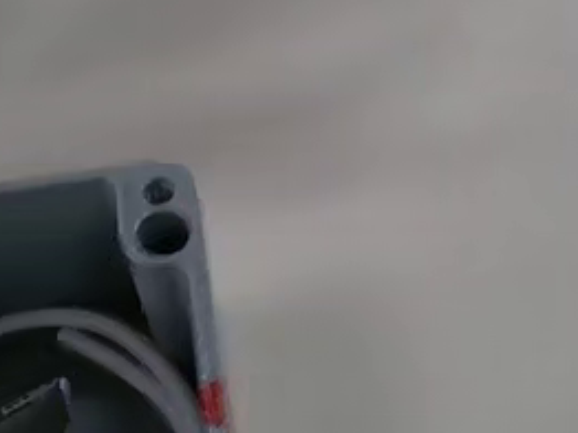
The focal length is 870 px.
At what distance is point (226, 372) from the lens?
0.506 ft

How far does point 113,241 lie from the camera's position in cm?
13.4

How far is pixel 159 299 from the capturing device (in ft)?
0.413

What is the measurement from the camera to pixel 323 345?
0.514ft

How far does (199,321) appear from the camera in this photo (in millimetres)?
111

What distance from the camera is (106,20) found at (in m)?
0.206

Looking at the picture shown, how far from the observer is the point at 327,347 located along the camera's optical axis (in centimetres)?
15.6

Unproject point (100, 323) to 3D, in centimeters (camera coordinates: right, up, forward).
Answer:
(-3.1, -1.8, 14.2)

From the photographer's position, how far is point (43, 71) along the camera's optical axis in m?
0.197

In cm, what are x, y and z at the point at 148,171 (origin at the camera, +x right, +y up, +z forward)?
(-2.0, 0.6, 12.5)

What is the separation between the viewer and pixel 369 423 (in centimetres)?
14.8

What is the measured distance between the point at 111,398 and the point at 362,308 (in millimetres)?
49

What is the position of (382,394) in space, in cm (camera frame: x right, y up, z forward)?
(1.7, -3.2, 15.1)
